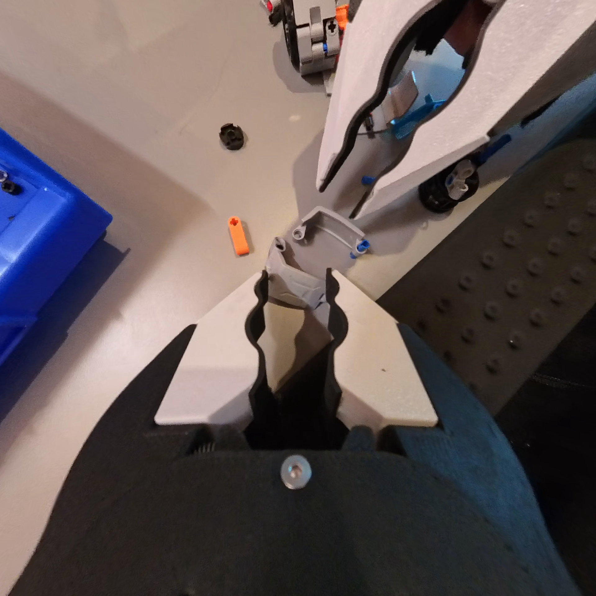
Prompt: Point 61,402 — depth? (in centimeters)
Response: 14.4 centimeters.

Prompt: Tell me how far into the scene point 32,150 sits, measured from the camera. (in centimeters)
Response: 15.6 centimeters.

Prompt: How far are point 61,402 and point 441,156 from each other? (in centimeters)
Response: 23.3 centimeters.

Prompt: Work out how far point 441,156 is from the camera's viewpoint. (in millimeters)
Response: 104 millimeters.

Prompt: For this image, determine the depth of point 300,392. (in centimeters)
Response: 14.7 centimeters.

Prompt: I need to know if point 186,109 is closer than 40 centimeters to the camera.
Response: Yes.

